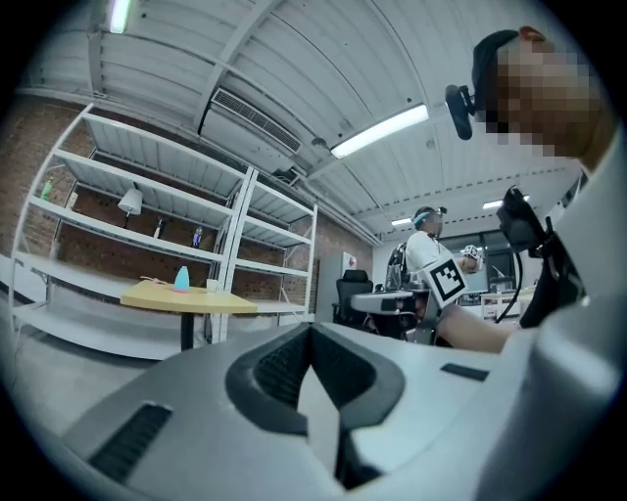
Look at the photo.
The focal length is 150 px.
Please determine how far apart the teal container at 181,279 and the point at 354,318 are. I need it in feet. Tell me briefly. 5.9 ft
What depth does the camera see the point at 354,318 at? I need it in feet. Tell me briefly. Close to 5.7 ft.
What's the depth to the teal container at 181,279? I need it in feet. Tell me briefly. Roughly 2.1 ft.
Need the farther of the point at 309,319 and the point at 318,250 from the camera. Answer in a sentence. I think the point at 318,250.
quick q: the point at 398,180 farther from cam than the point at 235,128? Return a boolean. True
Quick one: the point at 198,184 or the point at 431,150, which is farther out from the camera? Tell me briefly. Probably the point at 431,150.
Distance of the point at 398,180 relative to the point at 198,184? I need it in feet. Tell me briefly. Close to 10.5 ft.
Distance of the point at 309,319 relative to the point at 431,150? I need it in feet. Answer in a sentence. I get 11.3 ft.
